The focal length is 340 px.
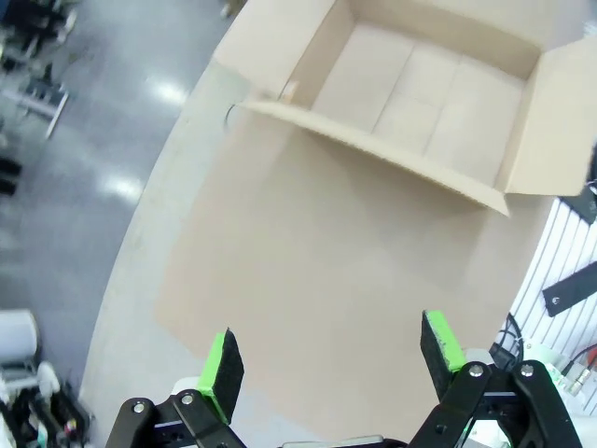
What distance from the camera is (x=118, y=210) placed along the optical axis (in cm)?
194.1

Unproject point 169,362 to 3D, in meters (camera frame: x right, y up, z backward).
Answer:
(-0.687, -0.741, -1.652)

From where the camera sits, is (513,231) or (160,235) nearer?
(513,231)

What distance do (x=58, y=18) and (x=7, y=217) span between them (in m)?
2.181

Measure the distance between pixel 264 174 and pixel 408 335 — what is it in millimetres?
371

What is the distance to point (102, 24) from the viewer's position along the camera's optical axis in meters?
2.432

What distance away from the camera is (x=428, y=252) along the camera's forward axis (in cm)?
49.4

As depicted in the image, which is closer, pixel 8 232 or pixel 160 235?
pixel 160 235

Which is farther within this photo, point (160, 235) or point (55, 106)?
point (55, 106)

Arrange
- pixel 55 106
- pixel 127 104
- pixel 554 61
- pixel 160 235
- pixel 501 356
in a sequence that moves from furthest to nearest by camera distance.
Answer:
pixel 55 106, pixel 127 104, pixel 160 235, pixel 501 356, pixel 554 61

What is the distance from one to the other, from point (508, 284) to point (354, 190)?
293 mm

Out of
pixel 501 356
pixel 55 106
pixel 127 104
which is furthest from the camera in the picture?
pixel 55 106

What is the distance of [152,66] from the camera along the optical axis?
2041mm

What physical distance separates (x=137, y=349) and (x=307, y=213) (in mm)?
1683

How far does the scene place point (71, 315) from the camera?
6.667 ft

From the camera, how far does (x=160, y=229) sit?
1.782 meters

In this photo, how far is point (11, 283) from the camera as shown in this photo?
247.5 cm

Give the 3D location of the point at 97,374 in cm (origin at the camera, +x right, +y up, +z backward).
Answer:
(-134.5, -100.7, -186.6)

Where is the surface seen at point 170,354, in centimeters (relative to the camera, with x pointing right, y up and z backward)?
(-67.8, -69.2, -165.7)

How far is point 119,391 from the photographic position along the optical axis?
176.8 cm

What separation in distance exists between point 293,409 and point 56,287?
8.062ft

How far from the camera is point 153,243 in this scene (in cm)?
178.8

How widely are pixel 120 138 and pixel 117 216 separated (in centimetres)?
54.4
